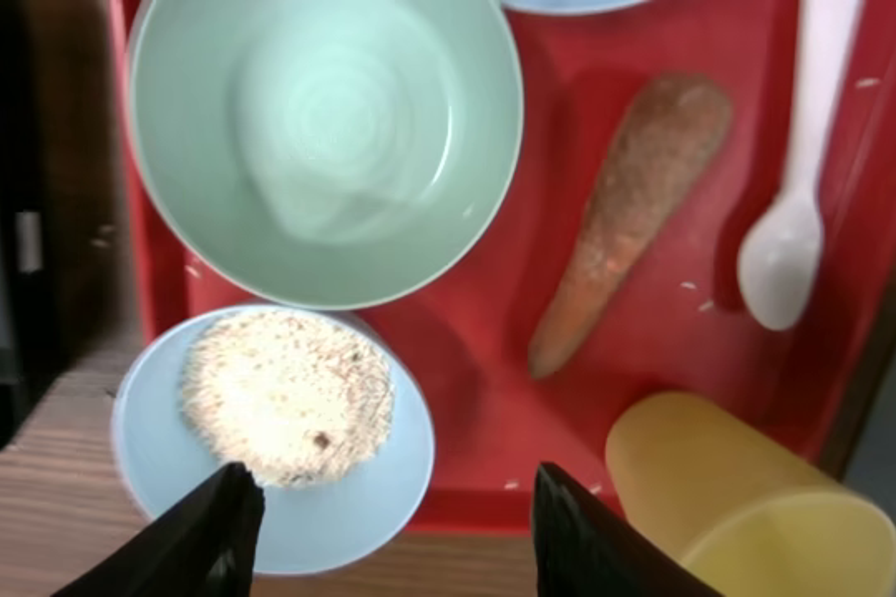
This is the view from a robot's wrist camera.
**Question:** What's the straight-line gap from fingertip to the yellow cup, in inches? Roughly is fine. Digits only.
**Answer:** 6

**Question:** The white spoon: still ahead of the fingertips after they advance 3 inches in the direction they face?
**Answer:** Yes.

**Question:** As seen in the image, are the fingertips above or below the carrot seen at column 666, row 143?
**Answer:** Below.

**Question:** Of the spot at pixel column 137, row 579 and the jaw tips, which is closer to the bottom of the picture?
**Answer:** The spot at pixel column 137, row 579.

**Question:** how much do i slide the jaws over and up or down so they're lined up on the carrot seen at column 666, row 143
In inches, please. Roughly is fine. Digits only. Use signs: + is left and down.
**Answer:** -4, -2

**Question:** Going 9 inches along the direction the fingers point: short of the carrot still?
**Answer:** No.

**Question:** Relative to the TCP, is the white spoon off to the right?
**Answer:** Yes.

